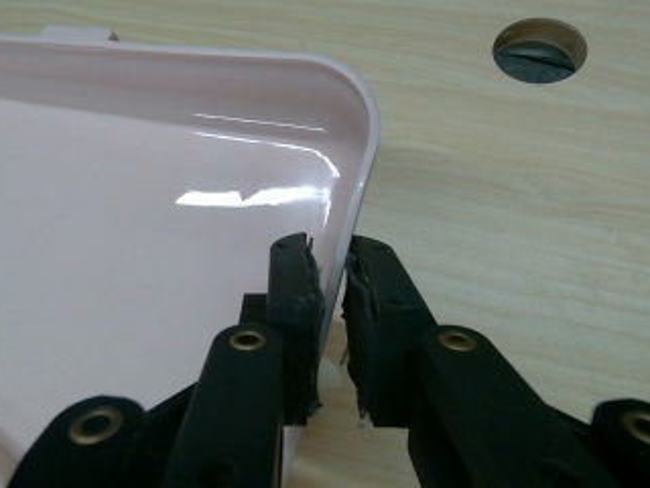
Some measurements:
distance from camera to the surface at 533,196: 23.5cm.
distance camera to the surface at 494,263: 22.5cm.
the surface at 232,458 or the surface at 185,143 farther away: The surface at 185,143.
the surface at 628,352 camera range: 20.2cm.
estimated 3D distance, the surface at 533,196 to the surface at 494,263: 4.3cm.
direct distance the surface at 232,458–the surface at 185,143: 15.6cm.
the surface at 628,352 to the surface at 202,216 dist: 19.2cm.
